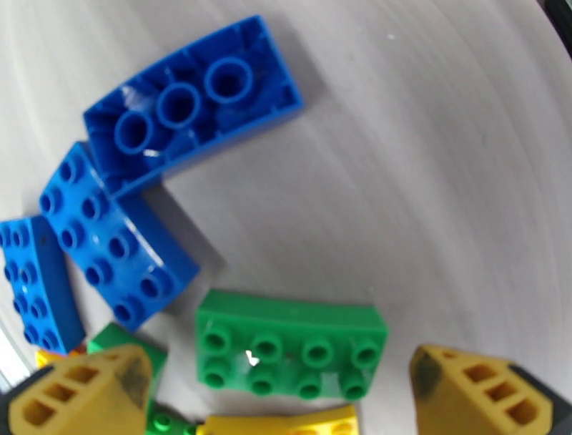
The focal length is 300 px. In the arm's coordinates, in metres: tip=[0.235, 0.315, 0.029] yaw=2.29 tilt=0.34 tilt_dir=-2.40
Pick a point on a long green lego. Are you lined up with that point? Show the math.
Long green lego: pixel (263, 346)
Going straight down, the gripper lands at: (289, 365)
Error right in the picture ≈ -0.008 m
Error up in the picture ≈ 0.009 m
Picture right, in the arm's axes = (cos(yaw), sin(yaw)) = (cos(2.29), sin(2.29)) = (-0.659, 0.752)
Picture up, in the arm's axes = (-sin(yaw), cos(yaw)) = (-0.752, -0.659)
Move = error right * picture right + error up * picture up = -0.008 * (-0.659, 0.752) + 0.009 * (-0.752, -0.659) = (-0.001, -0.012) m
New position = tip + move = (0.235, 0.315) + (-0.001, -0.012) = (0.234, 0.303) m
Length of the move = sqrt((-0.001)^2 + (-0.012)^2) = 0.012 m
Lined up (within 0.02 m)? 0.012 < 0.02, so yes
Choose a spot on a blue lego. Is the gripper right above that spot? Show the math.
Blue lego: pixel (118, 242)
Going straight down, the gripper lands at: (289, 365)
Error right in the picture ≈ -0.057 m
Error up in the picture ≈ 0.042 m
Picture right, in the arm's axes = (cos(yaw), sin(yaw)) = (cos(2.29), sin(2.29)) = (-0.659, 0.752)
Picture up, in the arm's axes = (-sin(yaw), cos(yaw)) = (-0.752, -0.659)
Move = error right * picture right + error up * picture up = -0.057 * (-0.659, 0.752) + 0.042 * (-0.752, -0.659) = (0.006, -0.071) m
New position = tip + move = (0.235, 0.315) + (0.006, -0.071) = (0.241, 0.244) m
Length of the move = sqrt(0.006^2 + (-0.071)^2) = 0.071 m
Lined up (within 0.02 m)? 0.071 >= 0.02, so no
